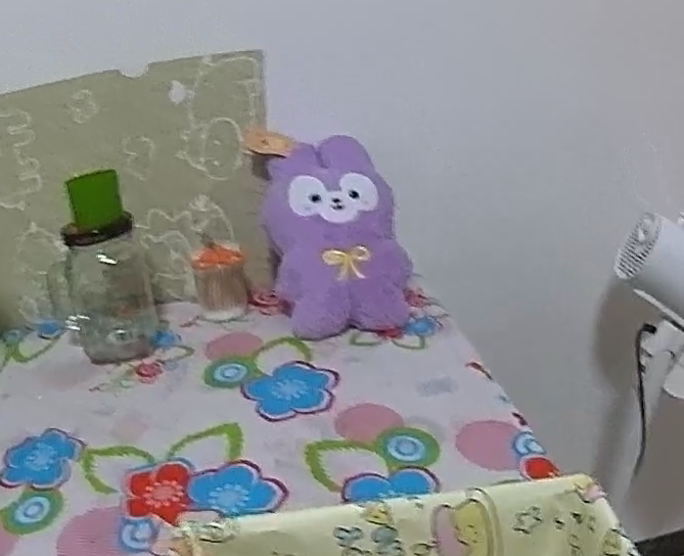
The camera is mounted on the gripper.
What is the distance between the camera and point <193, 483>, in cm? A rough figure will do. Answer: 42 centimetres
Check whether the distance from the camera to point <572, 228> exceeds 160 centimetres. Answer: nope
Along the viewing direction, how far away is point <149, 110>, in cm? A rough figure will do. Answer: 66 centimetres
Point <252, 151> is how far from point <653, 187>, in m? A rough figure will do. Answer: 0.55 metres
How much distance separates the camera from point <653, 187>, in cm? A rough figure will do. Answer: 81 centimetres
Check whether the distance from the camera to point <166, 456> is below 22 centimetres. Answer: nope
